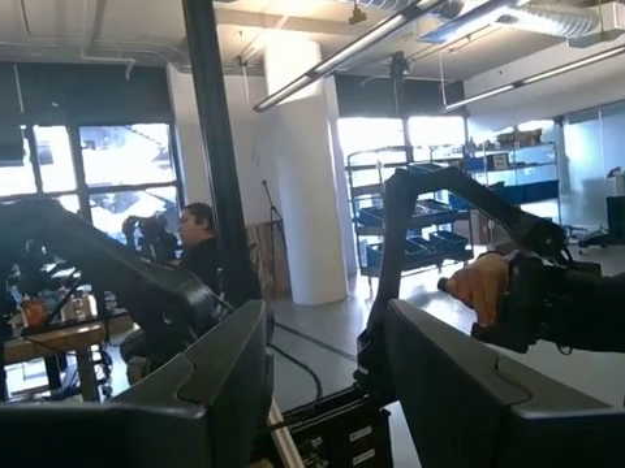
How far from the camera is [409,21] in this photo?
2.933 m

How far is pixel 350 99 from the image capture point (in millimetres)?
5310

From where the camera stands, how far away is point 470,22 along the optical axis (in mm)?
3603

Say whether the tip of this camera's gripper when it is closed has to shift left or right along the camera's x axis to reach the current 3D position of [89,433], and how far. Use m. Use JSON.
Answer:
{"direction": "left", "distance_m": 0.024}

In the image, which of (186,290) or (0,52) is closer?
(186,290)

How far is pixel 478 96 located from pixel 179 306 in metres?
6.113

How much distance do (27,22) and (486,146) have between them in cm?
523.9

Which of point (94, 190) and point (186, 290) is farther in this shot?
point (94, 190)

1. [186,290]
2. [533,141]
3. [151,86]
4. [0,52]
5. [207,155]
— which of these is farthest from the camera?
[533,141]

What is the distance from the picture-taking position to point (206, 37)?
0.604m

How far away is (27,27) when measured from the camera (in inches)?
142.82

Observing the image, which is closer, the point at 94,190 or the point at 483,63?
the point at 94,190

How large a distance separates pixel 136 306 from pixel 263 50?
4.727 metres

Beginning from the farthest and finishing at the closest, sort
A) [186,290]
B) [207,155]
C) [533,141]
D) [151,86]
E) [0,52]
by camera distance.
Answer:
[533,141] > [151,86] > [0,52] > [207,155] > [186,290]

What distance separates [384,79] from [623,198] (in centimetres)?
310.9

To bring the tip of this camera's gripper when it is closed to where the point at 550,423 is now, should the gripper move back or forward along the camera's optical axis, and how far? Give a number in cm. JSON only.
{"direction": "back", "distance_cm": 5.8}

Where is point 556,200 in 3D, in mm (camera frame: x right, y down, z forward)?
(3042, -413, 5376)

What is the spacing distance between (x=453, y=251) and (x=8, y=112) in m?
5.018

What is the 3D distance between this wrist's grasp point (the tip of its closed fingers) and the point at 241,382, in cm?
4.1

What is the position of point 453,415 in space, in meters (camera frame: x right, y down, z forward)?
(0.024, 0.031, 0.073)

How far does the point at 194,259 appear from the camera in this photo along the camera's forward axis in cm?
209.5

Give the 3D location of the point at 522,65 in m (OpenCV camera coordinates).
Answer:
(2.644, -2.126, 5.418)

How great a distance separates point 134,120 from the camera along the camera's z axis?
4.492 metres

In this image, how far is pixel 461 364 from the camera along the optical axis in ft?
0.234

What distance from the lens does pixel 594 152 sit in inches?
201.81

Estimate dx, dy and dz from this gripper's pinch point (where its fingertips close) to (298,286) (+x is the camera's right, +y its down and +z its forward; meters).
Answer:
(-0.169, 0.582, 4.698)

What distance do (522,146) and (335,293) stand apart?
309.8 cm
